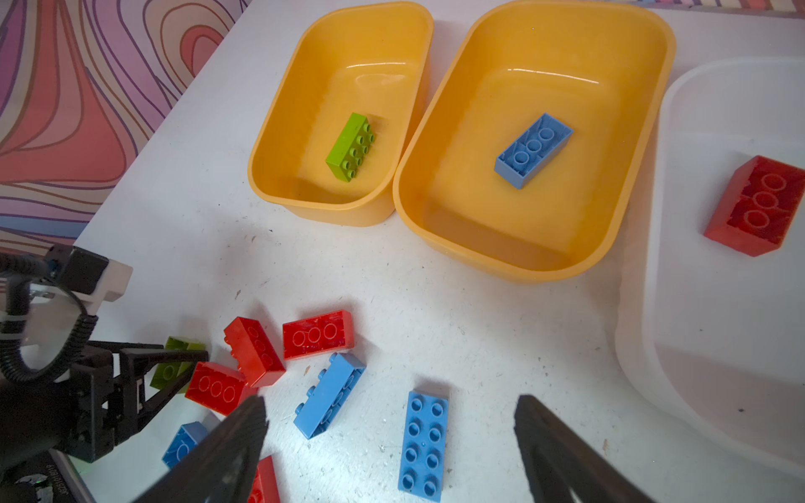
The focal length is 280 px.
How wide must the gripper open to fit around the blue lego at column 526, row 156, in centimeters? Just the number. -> 3.7
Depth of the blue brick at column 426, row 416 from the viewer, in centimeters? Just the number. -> 22.0
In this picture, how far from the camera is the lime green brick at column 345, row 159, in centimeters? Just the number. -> 30.4
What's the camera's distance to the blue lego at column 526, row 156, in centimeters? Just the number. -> 25.7
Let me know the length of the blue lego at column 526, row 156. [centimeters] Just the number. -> 7.0
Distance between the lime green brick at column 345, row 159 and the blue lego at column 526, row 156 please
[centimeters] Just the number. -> 17.9
